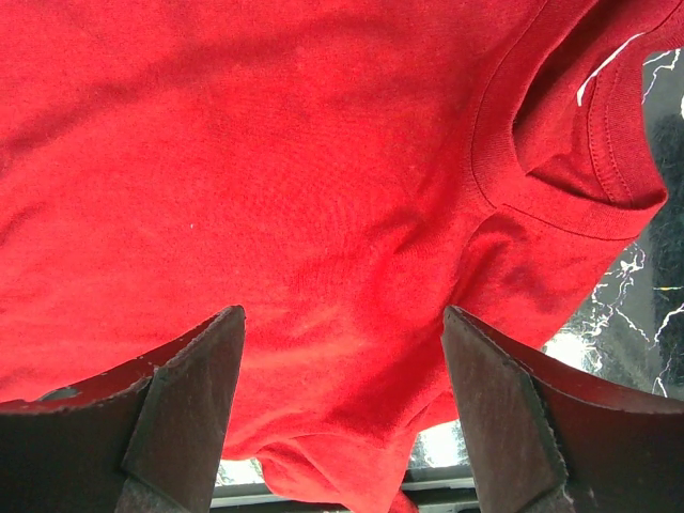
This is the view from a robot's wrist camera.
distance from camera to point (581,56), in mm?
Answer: 175 millimeters
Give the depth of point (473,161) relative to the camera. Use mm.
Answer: 184 millimeters
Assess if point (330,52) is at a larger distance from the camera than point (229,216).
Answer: No
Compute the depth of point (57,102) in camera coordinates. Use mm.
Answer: 209 millimeters
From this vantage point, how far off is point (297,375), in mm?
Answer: 285 millimeters
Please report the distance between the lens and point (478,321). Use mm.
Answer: 123 millimeters
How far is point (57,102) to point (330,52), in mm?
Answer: 140 millimeters
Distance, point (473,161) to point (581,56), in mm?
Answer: 62 millimeters
